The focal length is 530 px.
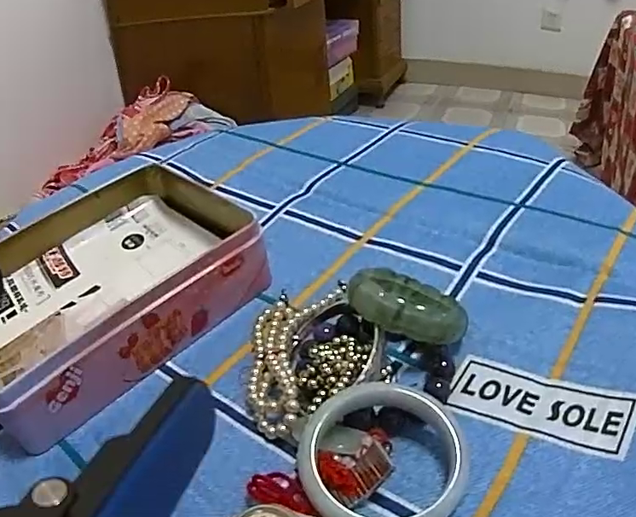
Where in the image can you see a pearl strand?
[270, 374]

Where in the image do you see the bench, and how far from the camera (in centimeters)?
(614, 246), 29.7 centimeters

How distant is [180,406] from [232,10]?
1.313m

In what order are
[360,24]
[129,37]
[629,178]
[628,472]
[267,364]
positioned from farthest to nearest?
[360,24]
[129,37]
[629,178]
[267,364]
[628,472]

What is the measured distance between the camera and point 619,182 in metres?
0.841

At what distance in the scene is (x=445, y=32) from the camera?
2.150 metres

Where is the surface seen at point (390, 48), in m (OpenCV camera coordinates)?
(0.290, -0.902, 2.111)

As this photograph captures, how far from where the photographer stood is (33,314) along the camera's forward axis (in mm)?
336

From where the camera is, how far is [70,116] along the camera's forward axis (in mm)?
1365

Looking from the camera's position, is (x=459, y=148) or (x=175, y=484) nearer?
(x=175, y=484)

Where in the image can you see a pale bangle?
(385,451)

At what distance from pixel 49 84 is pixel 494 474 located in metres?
1.463

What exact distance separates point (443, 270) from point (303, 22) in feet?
4.008

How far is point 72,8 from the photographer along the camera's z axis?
1.258m

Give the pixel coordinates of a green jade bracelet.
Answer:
(409, 304)

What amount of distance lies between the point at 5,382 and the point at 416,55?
2331 millimetres

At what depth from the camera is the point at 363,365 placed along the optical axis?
0.254 metres

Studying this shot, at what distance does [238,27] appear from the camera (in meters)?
1.239

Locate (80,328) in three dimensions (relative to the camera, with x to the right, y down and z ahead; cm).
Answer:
(-16.1, 4.7, 32.4)

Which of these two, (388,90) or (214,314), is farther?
(388,90)

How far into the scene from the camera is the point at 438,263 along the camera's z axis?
0.329m

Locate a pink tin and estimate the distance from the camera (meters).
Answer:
(128, 315), 0.270 meters
